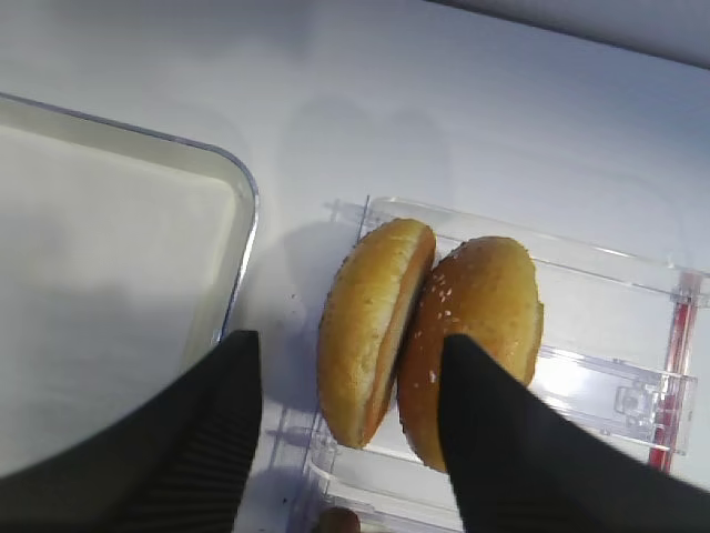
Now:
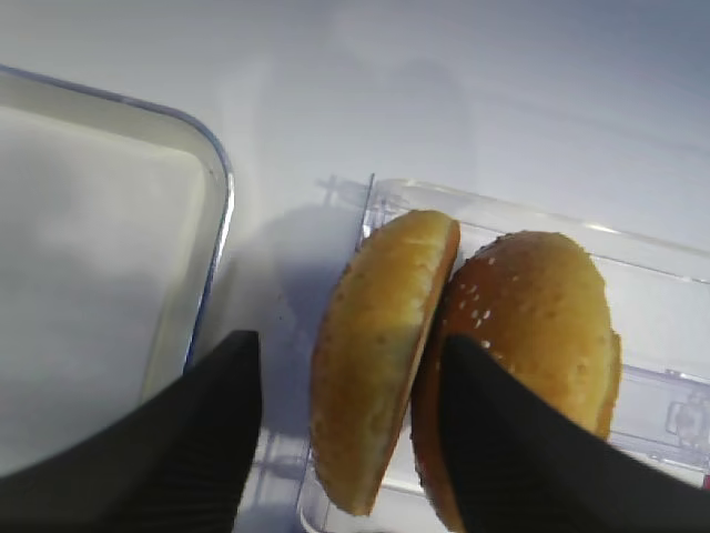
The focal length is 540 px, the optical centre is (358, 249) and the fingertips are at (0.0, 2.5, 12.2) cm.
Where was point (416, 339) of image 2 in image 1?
[394, 303]
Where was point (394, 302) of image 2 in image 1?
[378, 277]
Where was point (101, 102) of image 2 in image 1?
[156, 141]
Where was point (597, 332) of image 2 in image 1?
[525, 300]
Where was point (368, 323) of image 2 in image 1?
[359, 292]
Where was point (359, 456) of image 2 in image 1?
[352, 390]
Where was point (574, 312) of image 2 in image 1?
[509, 286]
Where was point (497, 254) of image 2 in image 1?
[460, 252]
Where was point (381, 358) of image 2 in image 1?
[368, 315]
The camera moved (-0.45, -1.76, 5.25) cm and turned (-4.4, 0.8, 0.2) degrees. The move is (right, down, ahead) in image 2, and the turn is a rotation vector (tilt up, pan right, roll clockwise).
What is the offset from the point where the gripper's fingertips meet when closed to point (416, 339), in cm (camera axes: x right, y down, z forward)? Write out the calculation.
Same point in image 1: (394, 303)
Lens distortion: small
Without the rotation = (394, 303) rotated by (4.4, -0.8, -0.2) degrees = (386, 261)
Shift in y = 261 - 339 = -78 px
Pixels from centre = 261 - 249 = 12 px
Depth = (focal length * move down - pixels from centre * move ahead) / shift = (540 * (-1.76) - 12 * 5.25) / (-78) = (-950.4 - 63) / (-78) = -1013.4 / (-78) = 13.0 cm
Right of the camera = (x - centre x) * depth / focal length = (416 - 358) * 13.0 / 540 = 1.4 cm
Down from the camera = (y - centre y) * depth / focal length = (339 - 249) * 13.0 / 540 = 2.2 cm
Offset = (right, down, depth) - fingertips = (1.4, 2.2, 13.0) - (0.0, 2.5, 12.2) = (1.4, -0.3, 0.8) cm
Between the fingers? maybe
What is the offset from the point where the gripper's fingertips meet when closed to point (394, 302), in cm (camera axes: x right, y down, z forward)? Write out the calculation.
Same point in image 1: (378, 277)
Lens distortion: small
Without the rotation = (378, 277) rotated by (4.4, -0.8, -0.2) degrees = (370, 235)
Shift in y = 235 - 302 = -67 px
Pixels from centre = 235 - 249 = -14 px
Depth = (focal length * move down - pixels from centre * move ahead) / shift = (540 * (-1.76) - (-14) * 5.25) / (-67) = (-950.4 - (-73.5)) / (-67) = -876.9 / (-67) = 13.1 cm
Right of the camera = (x - centre x) * depth / focal length = (394 - 358) * 13.1 / 540 = 0.9 cm
Down from the camera = (y - centre y) * depth / focal length = (302 - 249) * 13.1 / 540 = 1.3 cm
Offset = (right, down, depth) - fingertips = (0.9, 1.3, 13.1) - (0.0, 2.5, 12.2) = (0.9, -1.2, 0.9) cm
Between the fingers? maybe
